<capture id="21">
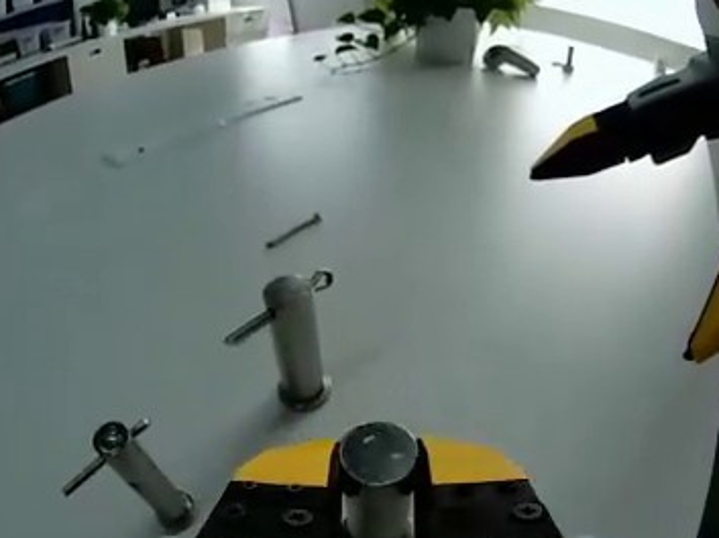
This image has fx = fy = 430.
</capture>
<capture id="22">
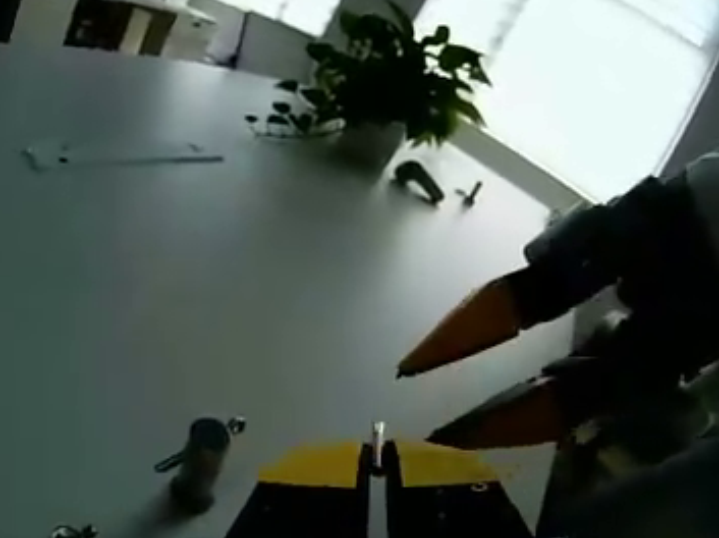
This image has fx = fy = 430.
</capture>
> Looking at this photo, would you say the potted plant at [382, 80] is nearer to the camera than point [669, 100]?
Yes.
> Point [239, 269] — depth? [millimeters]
407
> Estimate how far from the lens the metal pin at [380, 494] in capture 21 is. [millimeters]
95
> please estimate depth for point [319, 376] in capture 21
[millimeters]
191
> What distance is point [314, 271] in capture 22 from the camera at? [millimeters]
470
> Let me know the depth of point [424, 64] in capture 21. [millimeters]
820
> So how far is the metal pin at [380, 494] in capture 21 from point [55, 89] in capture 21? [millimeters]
3328
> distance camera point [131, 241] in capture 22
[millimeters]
357
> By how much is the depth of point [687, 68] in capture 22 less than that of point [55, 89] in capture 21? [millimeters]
534
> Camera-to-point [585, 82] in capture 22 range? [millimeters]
2101
